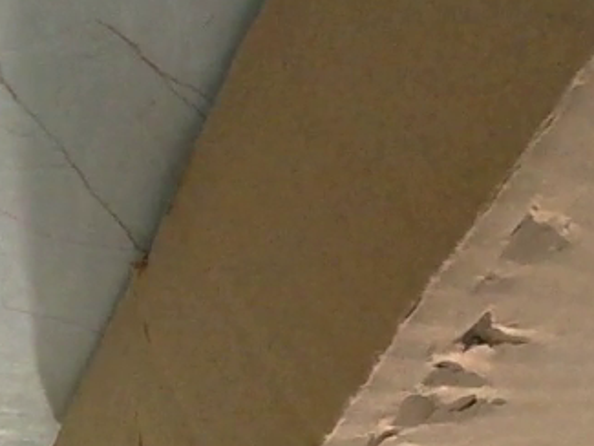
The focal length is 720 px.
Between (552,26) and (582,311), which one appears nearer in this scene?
(552,26)

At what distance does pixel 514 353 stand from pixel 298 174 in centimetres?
4.3

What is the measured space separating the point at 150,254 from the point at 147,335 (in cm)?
1.4

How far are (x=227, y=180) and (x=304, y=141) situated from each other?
1.8cm

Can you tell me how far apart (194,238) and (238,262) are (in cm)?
1.4

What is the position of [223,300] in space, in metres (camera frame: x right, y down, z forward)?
(-0.011, 0.012, 0.111)

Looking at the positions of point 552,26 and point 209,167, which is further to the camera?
point 209,167

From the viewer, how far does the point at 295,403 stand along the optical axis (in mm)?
96

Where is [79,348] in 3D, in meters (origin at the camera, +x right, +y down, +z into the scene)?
(-0.041, 0.024, 0.141)

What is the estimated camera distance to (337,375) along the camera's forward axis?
3.57 inches

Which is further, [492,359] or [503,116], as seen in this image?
[492,359]

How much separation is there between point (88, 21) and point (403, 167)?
0.164 feet

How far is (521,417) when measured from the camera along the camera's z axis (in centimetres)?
13.0

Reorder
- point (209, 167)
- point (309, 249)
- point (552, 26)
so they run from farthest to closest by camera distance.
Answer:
point (209, 167) > point (309, 249) > point (552, 26)

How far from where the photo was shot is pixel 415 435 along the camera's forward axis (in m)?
0.11

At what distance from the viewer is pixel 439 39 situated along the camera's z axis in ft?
0.28

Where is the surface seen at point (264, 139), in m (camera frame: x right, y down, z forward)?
(-0.004, -0.012, 0.108)

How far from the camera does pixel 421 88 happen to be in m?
0.09

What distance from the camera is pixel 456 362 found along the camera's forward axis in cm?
9.9

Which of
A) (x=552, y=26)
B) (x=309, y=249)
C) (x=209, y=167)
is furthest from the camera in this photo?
(x=209, y=167)

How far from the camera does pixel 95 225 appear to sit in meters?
0.13

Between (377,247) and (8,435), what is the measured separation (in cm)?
9.7

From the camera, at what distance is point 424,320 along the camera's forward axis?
86mm
